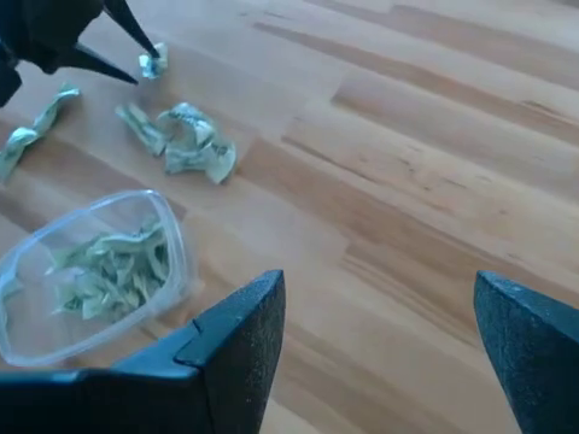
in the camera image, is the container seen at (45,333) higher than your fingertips No.
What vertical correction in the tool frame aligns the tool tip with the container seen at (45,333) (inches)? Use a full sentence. To bring the jaws onto the container vertically in the wrist view, the gripper should travel 6 inches down.
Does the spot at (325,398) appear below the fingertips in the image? Yes.
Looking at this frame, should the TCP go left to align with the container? Yes.
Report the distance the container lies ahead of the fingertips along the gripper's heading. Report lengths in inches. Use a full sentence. The approach-axis offset between the TCP and the container is 7 inches.
